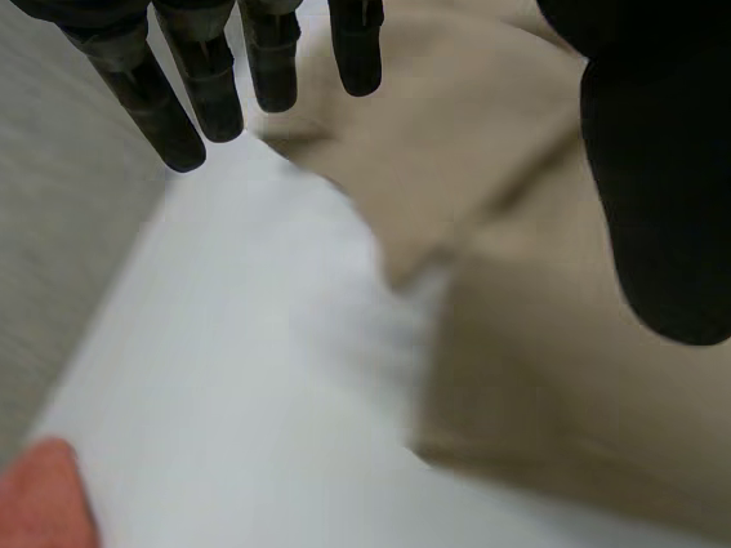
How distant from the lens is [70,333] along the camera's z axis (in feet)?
2.02

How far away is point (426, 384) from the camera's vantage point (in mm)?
277

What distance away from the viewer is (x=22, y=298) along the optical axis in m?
0.58

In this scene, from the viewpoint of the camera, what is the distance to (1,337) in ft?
1.87

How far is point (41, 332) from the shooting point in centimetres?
59.7

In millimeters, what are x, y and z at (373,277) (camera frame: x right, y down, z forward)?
(5, 3, 337)

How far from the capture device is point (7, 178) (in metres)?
0.55

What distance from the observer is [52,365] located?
23.99 inches

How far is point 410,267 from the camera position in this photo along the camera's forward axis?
12.67 inches

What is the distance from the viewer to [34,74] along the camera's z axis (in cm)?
54.8
